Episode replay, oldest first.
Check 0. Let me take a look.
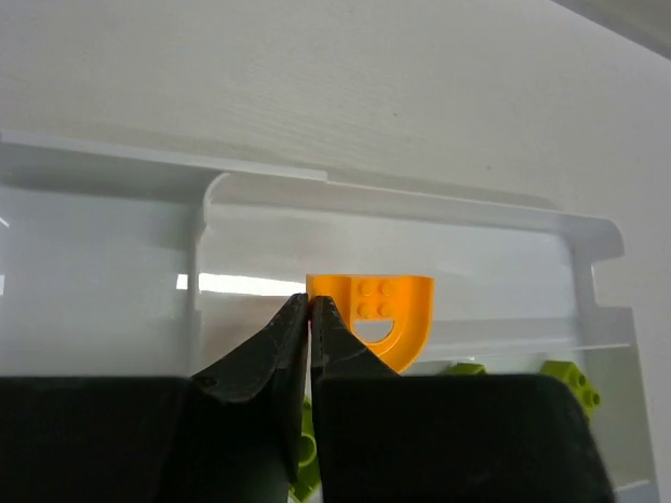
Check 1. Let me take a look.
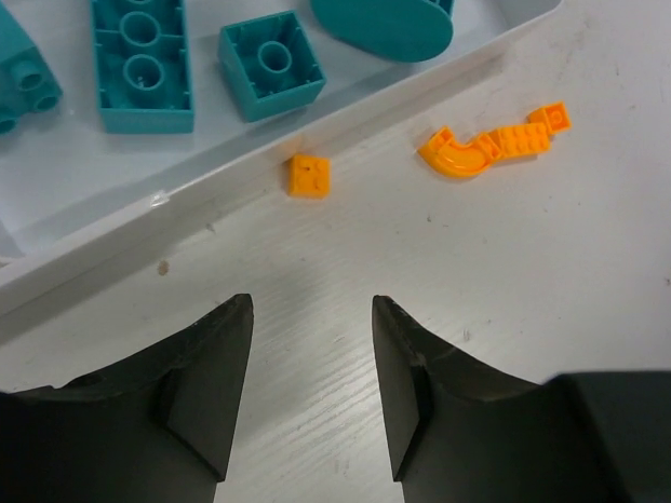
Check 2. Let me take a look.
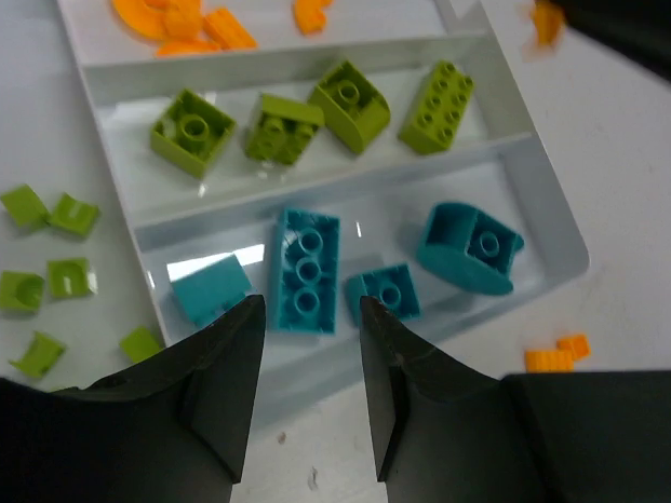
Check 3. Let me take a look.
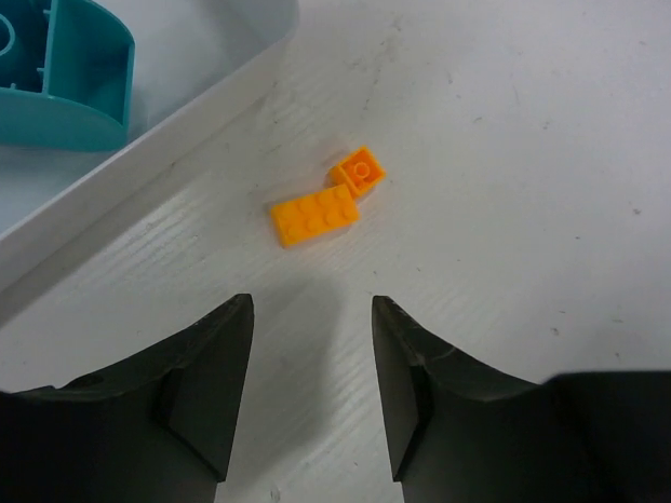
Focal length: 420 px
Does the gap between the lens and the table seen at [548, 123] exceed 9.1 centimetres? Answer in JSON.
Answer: {"answer": true}
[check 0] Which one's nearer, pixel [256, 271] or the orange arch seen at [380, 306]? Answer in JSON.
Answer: {"answer": "orange arch seen at [380, 306]"}
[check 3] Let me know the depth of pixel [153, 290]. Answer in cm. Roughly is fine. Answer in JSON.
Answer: {"answer_cm": 15}
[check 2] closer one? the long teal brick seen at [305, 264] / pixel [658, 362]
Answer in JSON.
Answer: {"answer": "long teal brick seen at [305, 264]"}
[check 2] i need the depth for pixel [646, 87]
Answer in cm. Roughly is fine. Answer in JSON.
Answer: {"answer_cm": 41}
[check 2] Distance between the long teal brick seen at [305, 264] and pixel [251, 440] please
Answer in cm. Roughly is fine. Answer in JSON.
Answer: {"answer_cm": 9}
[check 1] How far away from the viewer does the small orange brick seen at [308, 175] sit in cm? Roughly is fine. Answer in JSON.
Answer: {"answer_cm": 18}
